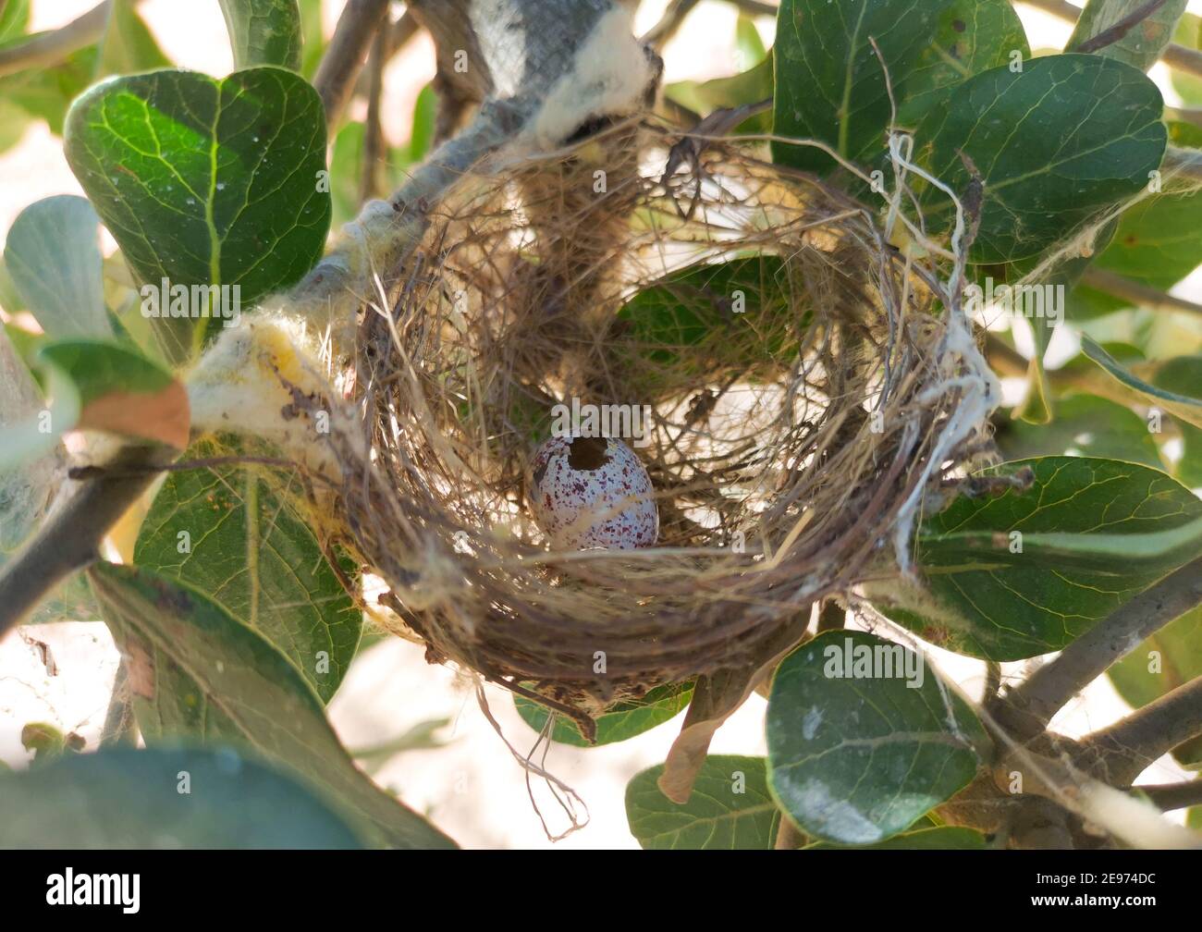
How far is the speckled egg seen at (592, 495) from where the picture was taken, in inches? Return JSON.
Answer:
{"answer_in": 6.8}
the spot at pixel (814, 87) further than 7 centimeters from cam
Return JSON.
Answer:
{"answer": true}
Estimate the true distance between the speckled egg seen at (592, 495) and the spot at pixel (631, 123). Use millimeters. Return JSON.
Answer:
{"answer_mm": 43}
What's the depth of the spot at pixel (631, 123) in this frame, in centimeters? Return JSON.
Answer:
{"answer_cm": 15.1}
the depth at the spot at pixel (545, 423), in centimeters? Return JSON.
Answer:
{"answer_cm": 18.7}
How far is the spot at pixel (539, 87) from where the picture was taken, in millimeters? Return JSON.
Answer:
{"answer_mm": 145}
